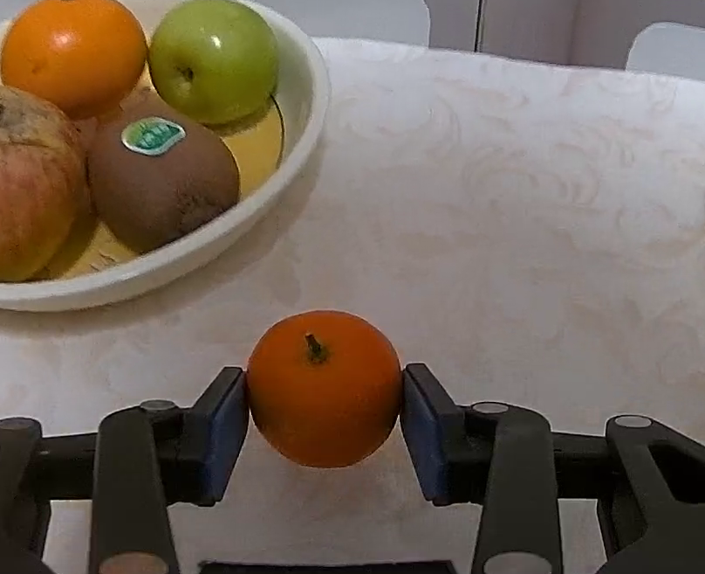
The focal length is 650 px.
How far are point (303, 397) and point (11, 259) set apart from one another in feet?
0.369

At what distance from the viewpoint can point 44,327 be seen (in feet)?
0.692

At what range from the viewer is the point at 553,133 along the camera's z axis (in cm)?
27.6

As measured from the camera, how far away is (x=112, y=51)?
22.3cm

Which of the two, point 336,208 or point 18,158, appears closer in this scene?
point 18,158

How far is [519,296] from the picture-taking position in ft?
0.726

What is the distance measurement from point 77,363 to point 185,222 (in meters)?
0.060

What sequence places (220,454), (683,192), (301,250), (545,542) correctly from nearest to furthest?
(545,542)
(220,454)
(301,250)
(683,192)

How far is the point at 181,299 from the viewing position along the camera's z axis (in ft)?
0.720

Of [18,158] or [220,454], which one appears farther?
[18,158]

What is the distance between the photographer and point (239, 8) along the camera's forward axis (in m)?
0.248

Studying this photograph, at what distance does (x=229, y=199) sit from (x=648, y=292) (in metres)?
0.153

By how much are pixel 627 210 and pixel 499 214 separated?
0.183 ft

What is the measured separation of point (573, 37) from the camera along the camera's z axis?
3.806 ft

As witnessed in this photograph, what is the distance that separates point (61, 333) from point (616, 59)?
91.7 centimetres

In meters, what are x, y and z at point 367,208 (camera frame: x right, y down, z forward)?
(0.006, -0.030, 0.247)

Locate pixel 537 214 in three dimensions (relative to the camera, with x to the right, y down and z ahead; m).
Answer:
(0.072, -0.027, 0.245)

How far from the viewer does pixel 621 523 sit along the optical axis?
83mm

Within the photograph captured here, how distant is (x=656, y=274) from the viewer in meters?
0.227

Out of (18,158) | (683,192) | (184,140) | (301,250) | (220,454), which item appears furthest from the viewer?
(683,192)

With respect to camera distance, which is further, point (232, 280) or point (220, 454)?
point (232, 280)

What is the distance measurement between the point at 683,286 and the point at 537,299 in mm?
61

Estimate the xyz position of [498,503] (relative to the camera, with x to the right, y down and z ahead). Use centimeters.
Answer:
(1.8, 2.7, 7.8)
